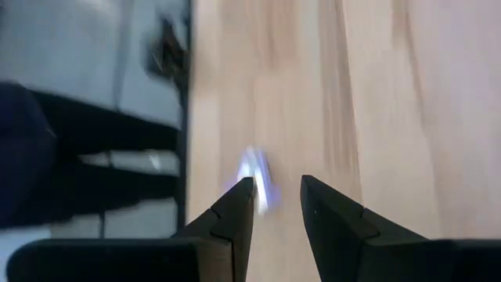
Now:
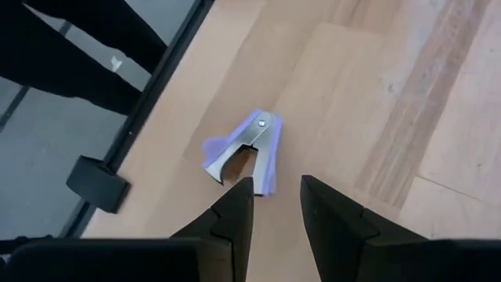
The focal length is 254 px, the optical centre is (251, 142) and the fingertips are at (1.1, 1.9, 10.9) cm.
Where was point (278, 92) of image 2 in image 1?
[253, 133]
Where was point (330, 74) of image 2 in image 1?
[277, 106]
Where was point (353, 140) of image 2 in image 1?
[310, 143]
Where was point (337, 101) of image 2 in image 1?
[289, 122]
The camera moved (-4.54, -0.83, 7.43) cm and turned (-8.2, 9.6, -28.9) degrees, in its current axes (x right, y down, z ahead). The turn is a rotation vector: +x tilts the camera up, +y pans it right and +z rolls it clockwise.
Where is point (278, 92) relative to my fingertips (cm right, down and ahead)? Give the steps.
Match in image 1: (253, 133)
Lens distortion: small
Corrected for the turn = (253, 133) rotated by (8.2, -9.6, 28.9) degrees = (225, 89)
Disparity in x = 225 - 278 = -53 px
Pixels from centre = 225 - 251 = -26 px
Depth = (focal length * move right - pixels from centre * move ahead) / disparity = (254 * (-4.54) - (-26) * 7.43) / (-53) = (-1153.16 - (-193.18)) / (-53) = -959.98 / (-53) = 18.1 cm
Right of the camera = (x - centre x) * depth / focal length = (278 - 251) * 18.1 / 254 = 1.9 cm
Down from the camera = (y - centre y) * depth / focal length = (92 - 142) * 18.1 / 254 = -3.6 cm
Offset = (right, down, depth) - fingertips = (1.9, -3.6, 18.1) - (1.1, 1.9, 10.9) = (0.8, -5.5, 7.2) cm
Is that point where the fingertips would close? no
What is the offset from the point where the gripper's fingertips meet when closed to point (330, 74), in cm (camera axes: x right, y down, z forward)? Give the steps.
Match in image 1: (277, 106)
Lens distortion: small
Corrected for the turn = (277, 106) rotated by (8.2, -9.6, 28.9) degrees = (260, 77)
Disparity in x = 260 - 330 = -70 px
Pixels from centre = 260 - 251 = 9 px
Depth = (focal length * move right - pixels from centre * move ahead) / disparity = (254 * (-4.54) - 9 * 7.43) / (-70) = (-1153.16 - 66.87) / (-70) = -1220.03 / (-70) = 17.4 cm
Right of the camera = (x - centre x) * depth / focal length = (330 - 251) * 17.4 / 254 = 5.4 cm
Down from the camera = (y - centre y) * depth / focal length = (74 - 142) * 17.4 / 254 = -4.7 cm
Offset = (right, down, depth) - fingertips = (5.4, -4.7, 17.4) - (1.1, 1.9, 10.9) = (4.3, -6.6, 6.5) cm
Is that point where the fingertips would close? no
